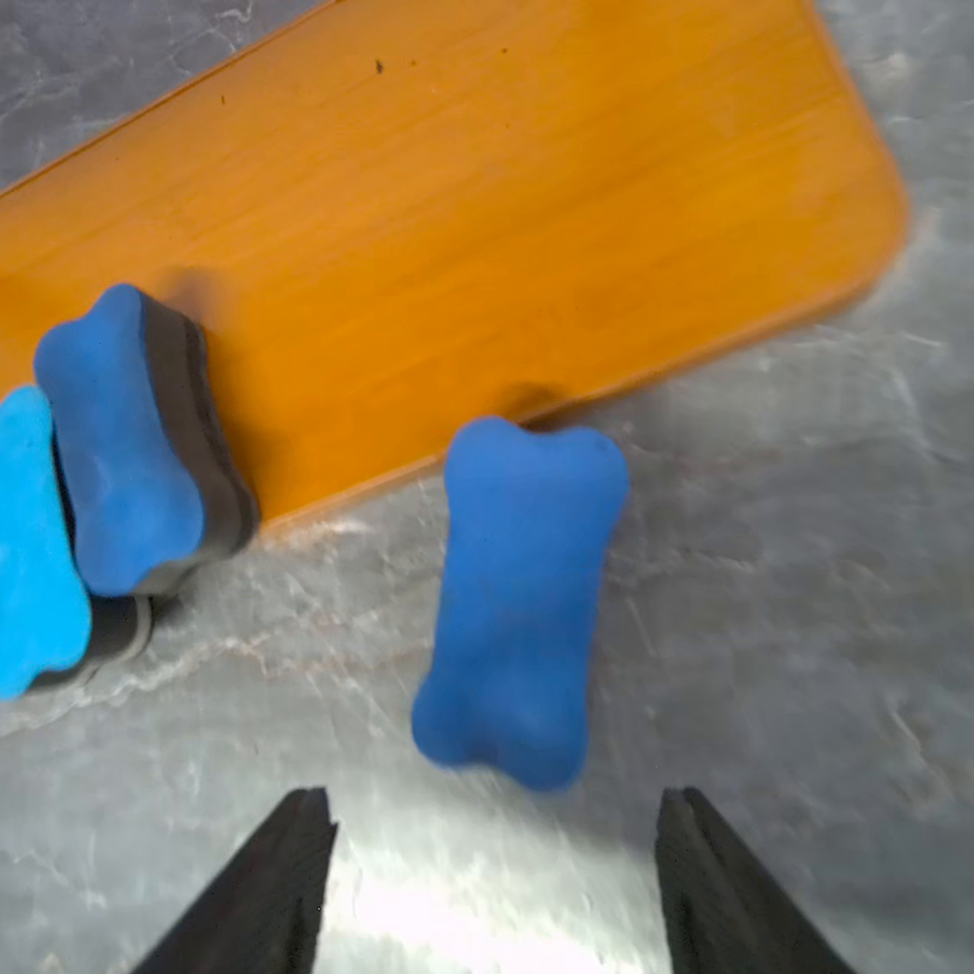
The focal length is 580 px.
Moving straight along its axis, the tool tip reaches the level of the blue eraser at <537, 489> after 4.2 centimeters.
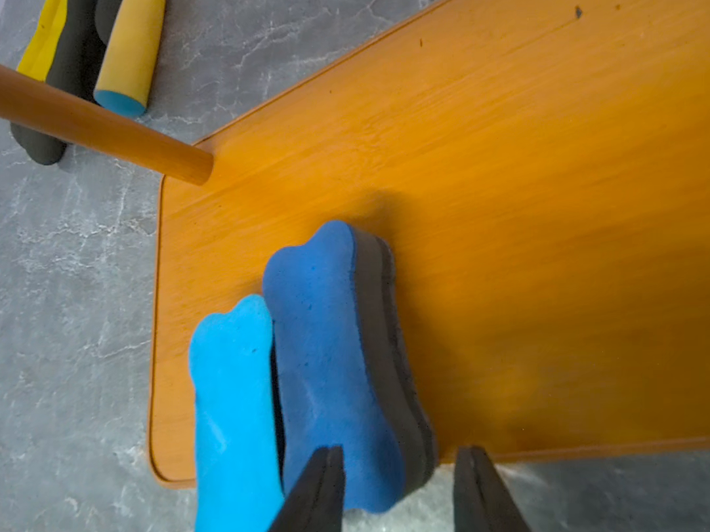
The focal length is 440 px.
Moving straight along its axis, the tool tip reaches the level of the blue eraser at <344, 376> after 2.3 centimeters.
